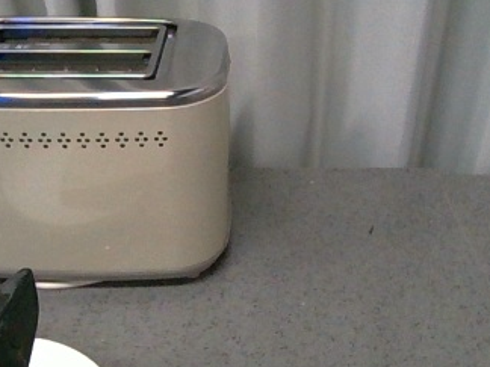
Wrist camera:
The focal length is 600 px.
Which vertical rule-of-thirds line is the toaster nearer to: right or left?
left
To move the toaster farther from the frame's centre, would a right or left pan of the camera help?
right
